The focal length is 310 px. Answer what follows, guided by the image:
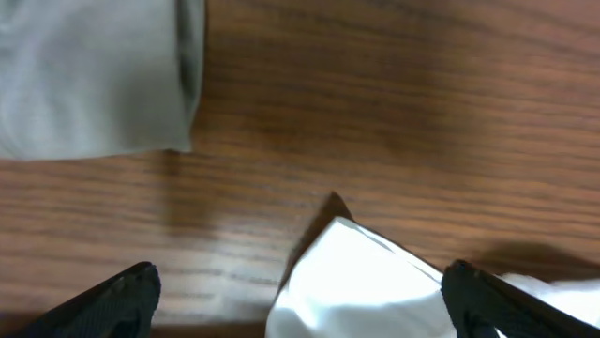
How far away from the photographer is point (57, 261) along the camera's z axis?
0.129m

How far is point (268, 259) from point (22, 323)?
0.110m

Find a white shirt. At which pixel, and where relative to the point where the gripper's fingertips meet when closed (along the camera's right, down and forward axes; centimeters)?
(361, 283), offset (2.8, 1.8, 4.4)

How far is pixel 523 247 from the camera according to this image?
0.147 m

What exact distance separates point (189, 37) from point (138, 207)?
0.073 m

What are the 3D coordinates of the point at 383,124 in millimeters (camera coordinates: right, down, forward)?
(36, -20, 134)

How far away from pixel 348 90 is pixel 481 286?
8.7 centimetres

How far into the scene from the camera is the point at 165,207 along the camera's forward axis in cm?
13.0

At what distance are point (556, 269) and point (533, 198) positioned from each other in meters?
0.040

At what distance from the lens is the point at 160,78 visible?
101 millimetres

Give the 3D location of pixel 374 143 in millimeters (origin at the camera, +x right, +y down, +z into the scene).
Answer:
(32, -12, 134)

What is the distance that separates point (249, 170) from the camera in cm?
13.2

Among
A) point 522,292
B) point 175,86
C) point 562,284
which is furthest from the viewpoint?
point 562,284

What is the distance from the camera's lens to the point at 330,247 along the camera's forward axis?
0.136 m

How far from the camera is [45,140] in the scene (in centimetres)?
9.7

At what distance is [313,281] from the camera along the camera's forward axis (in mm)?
138

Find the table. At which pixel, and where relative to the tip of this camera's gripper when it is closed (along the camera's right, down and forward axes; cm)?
[394,104], offset (4.1, -6.2, 3.8)

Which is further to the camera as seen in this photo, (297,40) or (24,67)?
(297,40)

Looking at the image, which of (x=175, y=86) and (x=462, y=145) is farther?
(x=462, y=145)
